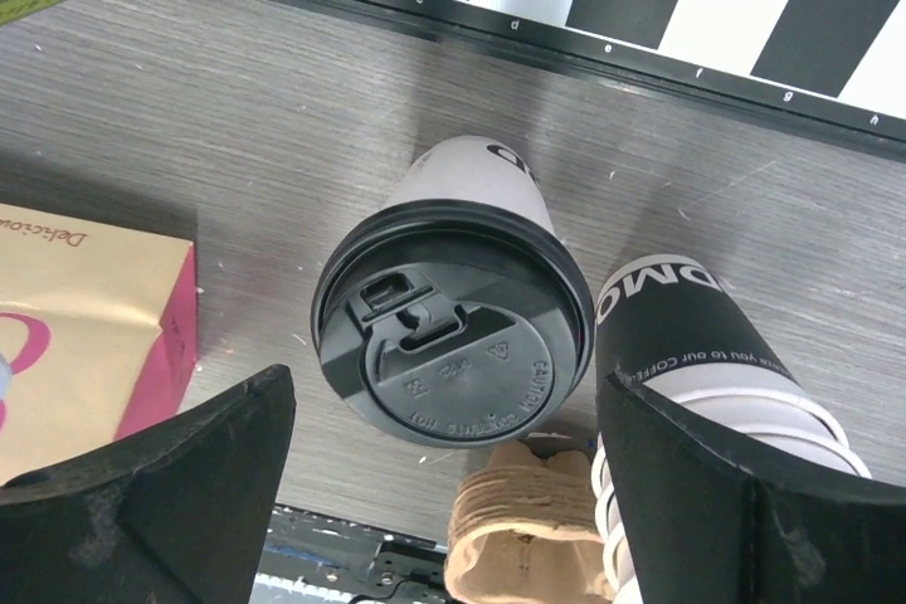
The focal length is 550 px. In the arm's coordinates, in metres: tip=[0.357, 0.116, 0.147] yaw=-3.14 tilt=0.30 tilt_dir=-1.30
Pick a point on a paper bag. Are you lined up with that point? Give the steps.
Paper bag: at (67, 288)
Where the gripper would land: (448, 342)
Error right in the image ≈ -0.182 m
Error up in the image ≈ -0.032 m, after correcting for the viewing angle (in raw pixels, the point is above the landing spot)
Image right, in the arm's axes = (cos(yaw), sin(yaw)) = (cos(-3.14), sin(-3.14)) = (-1.000, -0.002)
Image up, in the arm's axes = (-sin(yaw), cos(yaw)) = (0.002, -1.000)
Move = error right × image right + error up × image up = -0.182 × (-1.000, -0.002) + (-0.032) × (0.002, -1.000) = (0.182, 0.032) m
Target = tip + move = (0.357, 0.116) + (0.182, 0.032) = (0.539, 0.148) m
Length of the move = √(0.182² + 0.032²) = 0.185 m
Lined up (within 0.02 m)? 0.185 ≥ 0.02, so no
